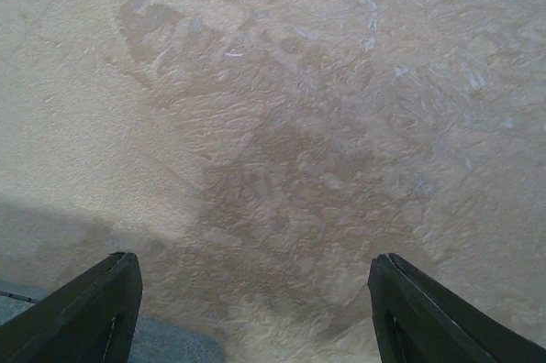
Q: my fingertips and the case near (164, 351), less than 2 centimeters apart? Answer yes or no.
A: no
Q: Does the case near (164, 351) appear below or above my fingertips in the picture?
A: below
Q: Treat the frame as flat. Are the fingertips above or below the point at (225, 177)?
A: below
